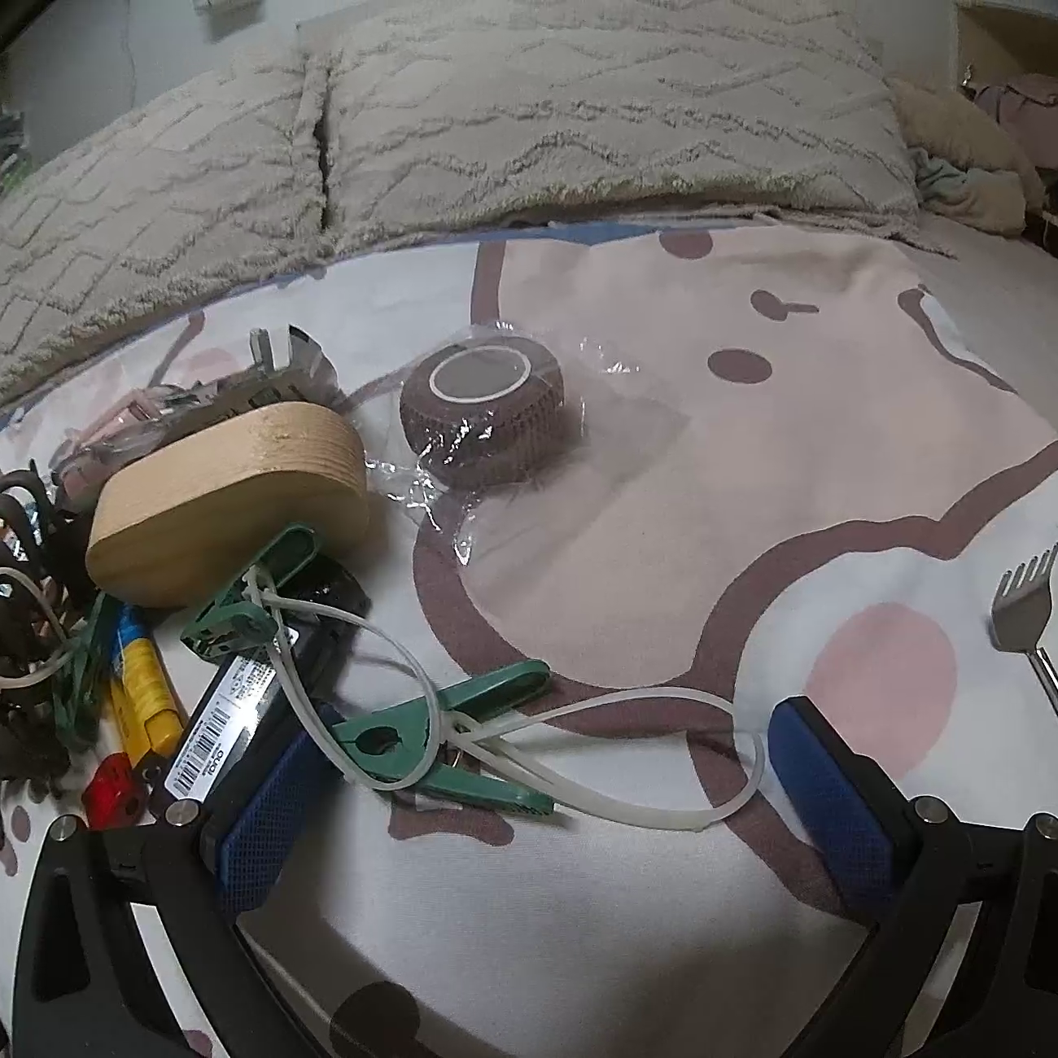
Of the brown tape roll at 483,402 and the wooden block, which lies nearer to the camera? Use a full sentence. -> For the brown tape roll at 483,402 versus the wooden block, closer to the camera is the wooden block.
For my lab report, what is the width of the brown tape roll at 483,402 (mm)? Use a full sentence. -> Edge to edge, the brown tape roll at 483,402 spans 45 mm.
